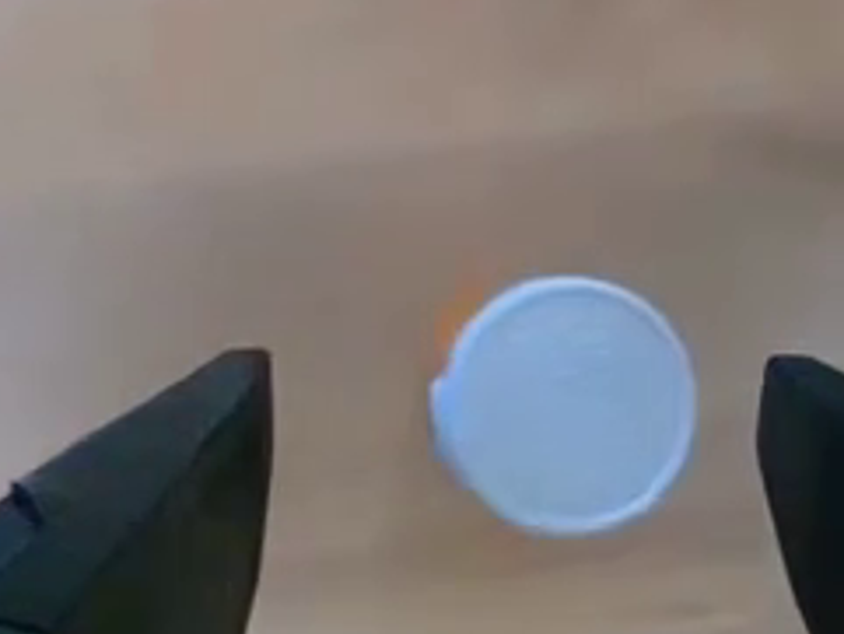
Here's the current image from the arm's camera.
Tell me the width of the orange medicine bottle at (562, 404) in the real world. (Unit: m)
Around 0.027 metres.
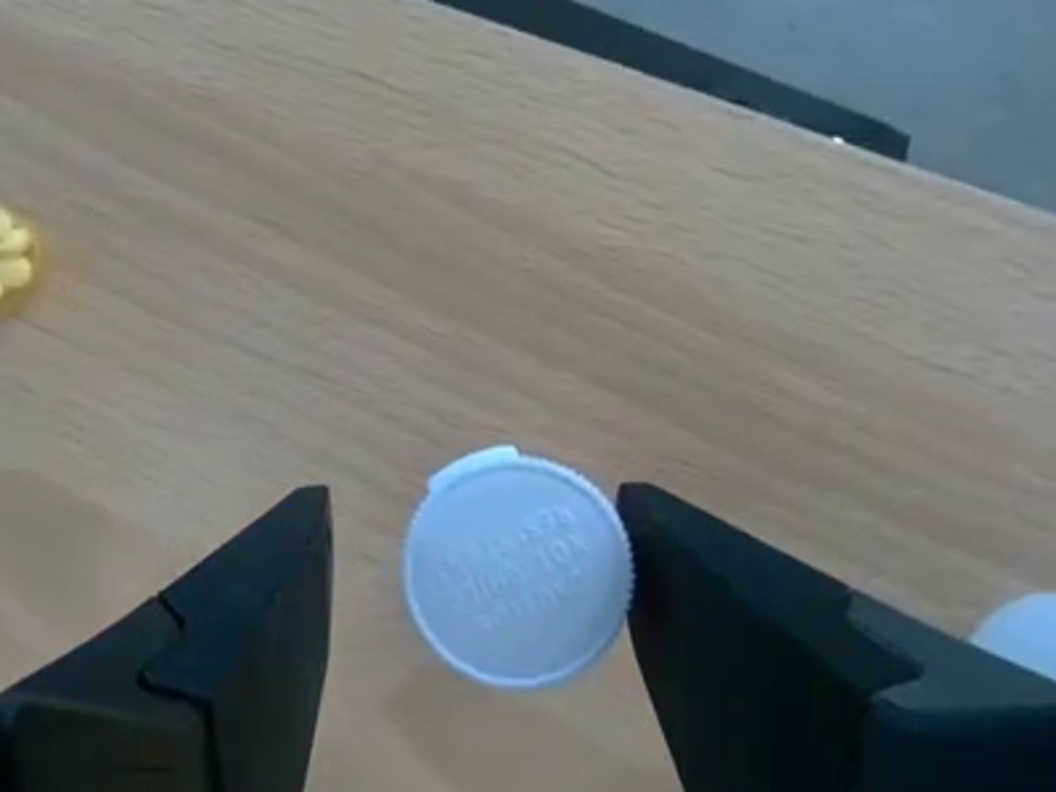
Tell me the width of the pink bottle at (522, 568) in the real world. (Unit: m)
Around 0.026 metres.
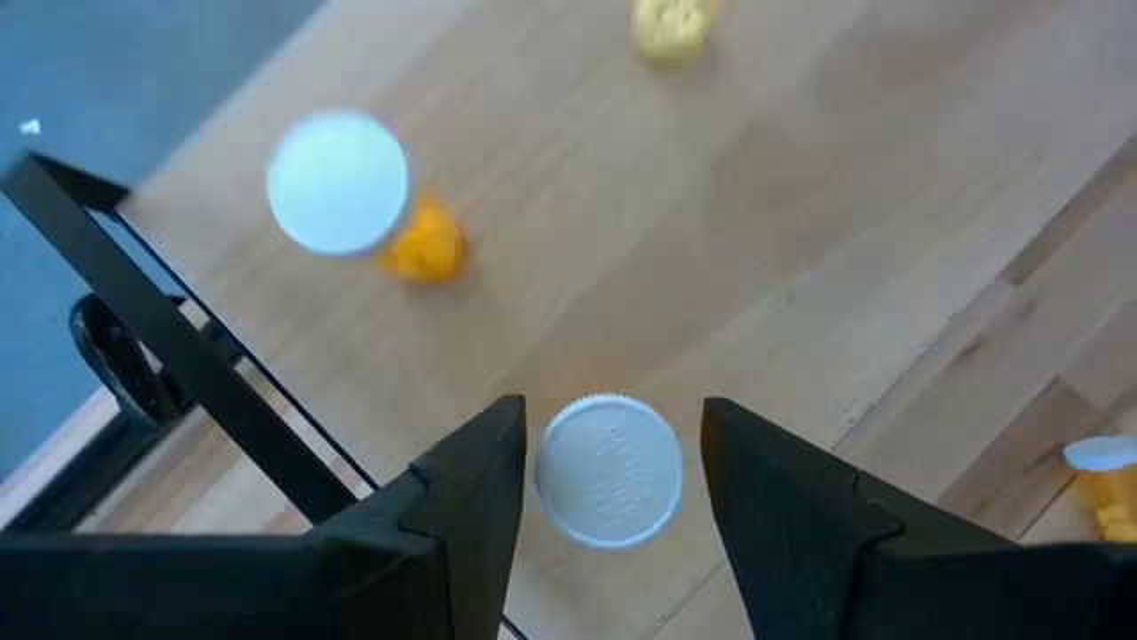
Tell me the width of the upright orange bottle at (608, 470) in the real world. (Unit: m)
Around 0.026 metres.
